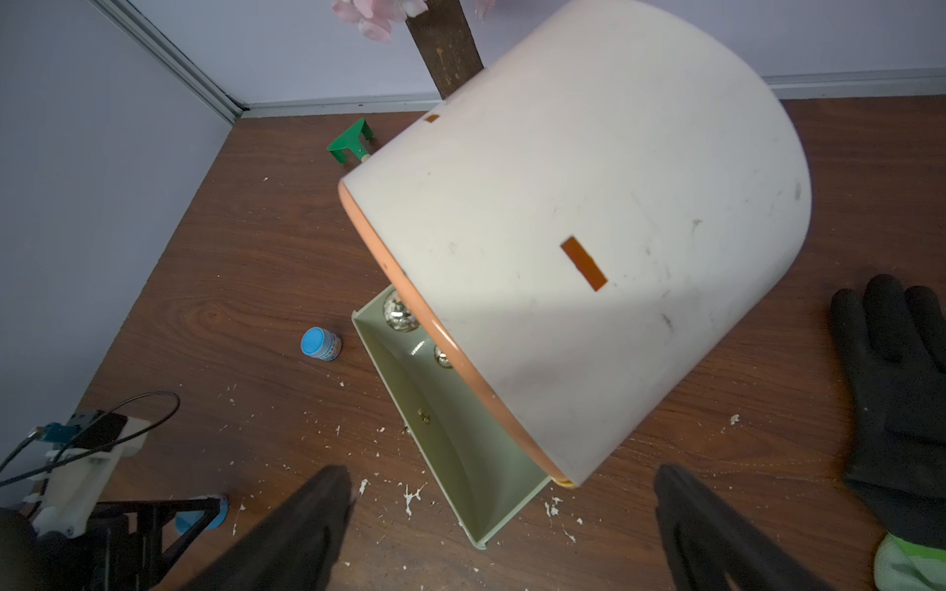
- How far is the blue can at (x=320, y=341) from where the picture was taken?
- 41.1 centimeters
- Determine the left-right offset of the blue can at (x=320, y=341) from the fingertips.
- 20.8 centimeters left
